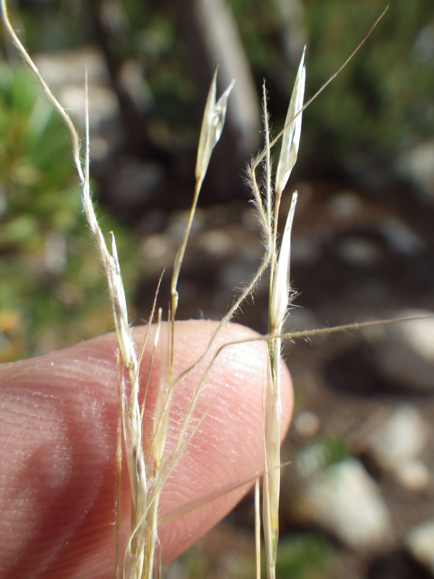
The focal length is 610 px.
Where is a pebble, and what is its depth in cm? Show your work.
Pixel: (347, 506)
Edge pixels: (311, 476), (389, 542)
Size in pixels = √((389 - 311)² + (542 - 476)²) = 102 px
Physical size ≈ 8.0 cm
Depth = focal length · physical size / size in pixels = 610 · 8.0 / 102 = 47.8 cm
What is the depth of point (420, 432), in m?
0.547
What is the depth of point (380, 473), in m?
0.514
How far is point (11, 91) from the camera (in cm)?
40.7
